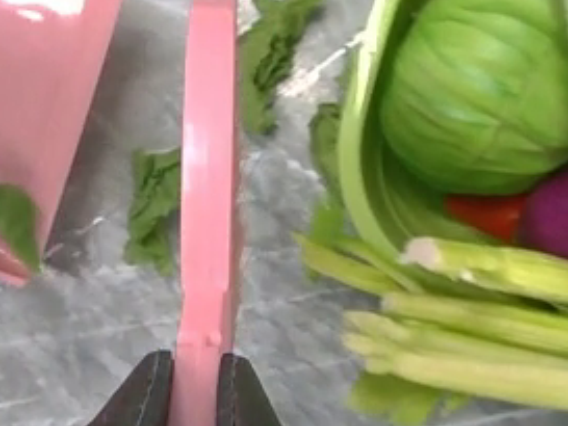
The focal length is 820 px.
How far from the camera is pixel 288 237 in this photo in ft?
1.308

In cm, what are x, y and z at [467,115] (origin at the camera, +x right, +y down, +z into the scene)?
(6.6, -3.5, 30.4)

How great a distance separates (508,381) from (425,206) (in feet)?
0.395

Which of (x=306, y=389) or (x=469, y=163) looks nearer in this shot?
(x=469, y=163)

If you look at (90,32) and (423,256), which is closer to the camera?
(423,256)

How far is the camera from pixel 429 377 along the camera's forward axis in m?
0.282

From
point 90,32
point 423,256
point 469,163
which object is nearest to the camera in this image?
point 423,256

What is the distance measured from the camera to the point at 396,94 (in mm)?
325

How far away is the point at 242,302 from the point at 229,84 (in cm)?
24.6

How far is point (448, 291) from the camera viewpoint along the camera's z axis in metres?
0.301

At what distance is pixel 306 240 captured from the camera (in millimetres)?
317

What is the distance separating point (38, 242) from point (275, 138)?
0.123 metres

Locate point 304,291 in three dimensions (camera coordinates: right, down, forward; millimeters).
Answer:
(10, 39, 398)

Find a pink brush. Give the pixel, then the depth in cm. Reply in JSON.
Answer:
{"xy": [207, 173], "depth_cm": 15.7}

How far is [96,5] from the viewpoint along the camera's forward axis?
36.1cm

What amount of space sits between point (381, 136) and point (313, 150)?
5.6 centimetres

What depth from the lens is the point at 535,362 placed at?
0.949ft

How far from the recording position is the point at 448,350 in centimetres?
28.7
